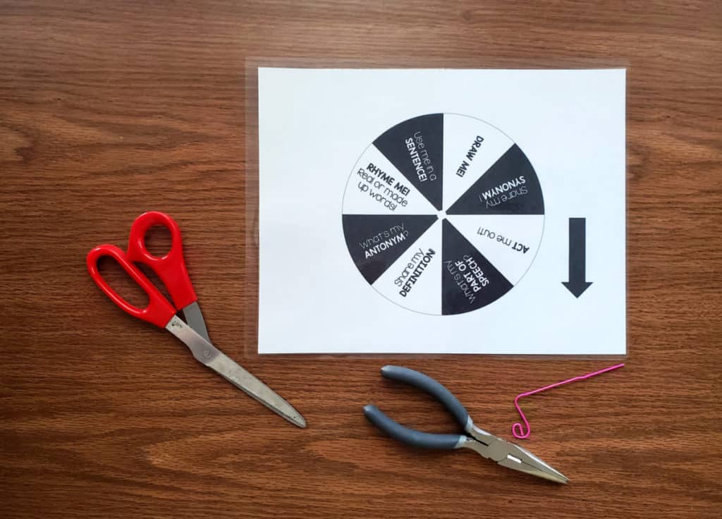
Prompt: Please tell me the depth of the surface at (364, 347) as seen from the camera.
Response: 19.3 inches

Prompt: what's the real distance the scissors near (181, 304) to the pink wire near (518, 426)
Response: 10.6 inches

Prompt: please estimate depth for the white paper sheet near (441, 209)
Response: 19.3 inches

Prompt: What depth does the camera see the scissors near (181, 304) at?
Response: 18.8 inches

Prompt: Estimate how far from the lens the pink wire near (518, 426) is.
Response: 19.1 inches

Prompt: Need depth of the metal scissors blade near (233, 371) from the camera.
Response: 18.8 inches

